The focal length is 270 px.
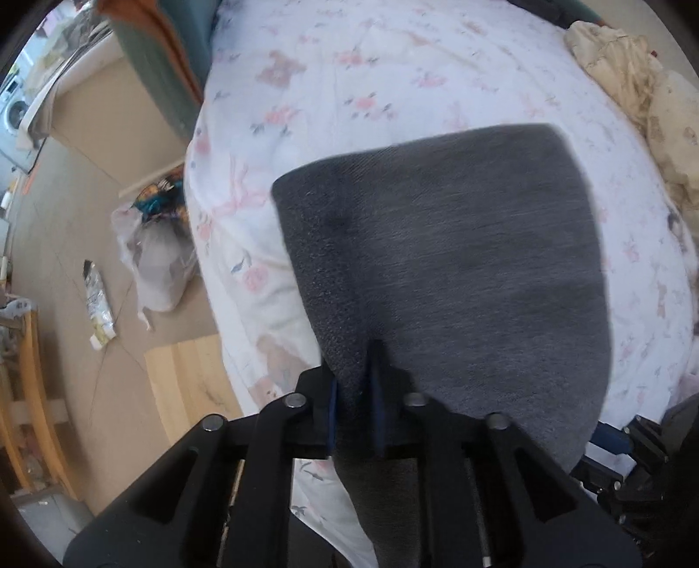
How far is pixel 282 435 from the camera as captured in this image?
63 mm

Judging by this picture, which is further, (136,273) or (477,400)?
(136,273)

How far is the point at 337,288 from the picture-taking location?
0.11 meters

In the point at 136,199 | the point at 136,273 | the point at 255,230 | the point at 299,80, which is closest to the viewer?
the point at 255,230

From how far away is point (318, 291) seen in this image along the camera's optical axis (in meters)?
0.11

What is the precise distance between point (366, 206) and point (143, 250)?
2.203 feet

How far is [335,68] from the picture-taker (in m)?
0.24

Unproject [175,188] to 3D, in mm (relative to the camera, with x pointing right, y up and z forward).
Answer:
(-412, 217, 509)

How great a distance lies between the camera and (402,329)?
0.12 m

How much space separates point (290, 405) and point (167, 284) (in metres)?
0.66

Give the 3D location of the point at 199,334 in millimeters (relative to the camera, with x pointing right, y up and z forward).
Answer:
(-394, -140, 612)

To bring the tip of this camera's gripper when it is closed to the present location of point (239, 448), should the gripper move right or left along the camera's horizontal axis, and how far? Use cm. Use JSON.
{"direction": "left", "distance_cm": 3.2}

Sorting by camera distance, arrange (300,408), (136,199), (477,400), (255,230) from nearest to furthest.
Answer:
1. (300,408)
2. (477,400)
3. (255,230)
4. (136,199)

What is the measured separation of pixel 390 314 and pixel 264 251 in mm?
112

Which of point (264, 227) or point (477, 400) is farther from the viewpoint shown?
point (264, 227)

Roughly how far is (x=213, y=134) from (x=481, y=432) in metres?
0.29

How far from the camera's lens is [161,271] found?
0.54m

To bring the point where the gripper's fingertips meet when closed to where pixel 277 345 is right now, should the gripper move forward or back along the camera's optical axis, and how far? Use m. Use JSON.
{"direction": "forward", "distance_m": 0.045}

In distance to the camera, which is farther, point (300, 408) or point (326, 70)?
point (326, 70)

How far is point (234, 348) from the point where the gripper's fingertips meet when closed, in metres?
0.11

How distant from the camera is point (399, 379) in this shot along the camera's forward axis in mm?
87

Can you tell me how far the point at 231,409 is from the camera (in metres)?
0.47

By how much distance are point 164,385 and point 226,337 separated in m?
0.46

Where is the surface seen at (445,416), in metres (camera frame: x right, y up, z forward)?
(0.027, -0.039, 0.067)

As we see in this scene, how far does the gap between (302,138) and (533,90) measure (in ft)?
1.28

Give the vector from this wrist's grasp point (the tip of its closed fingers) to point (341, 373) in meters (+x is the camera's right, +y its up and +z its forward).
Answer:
(-0.003, 0.000, -0.033)

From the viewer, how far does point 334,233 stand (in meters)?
0.11
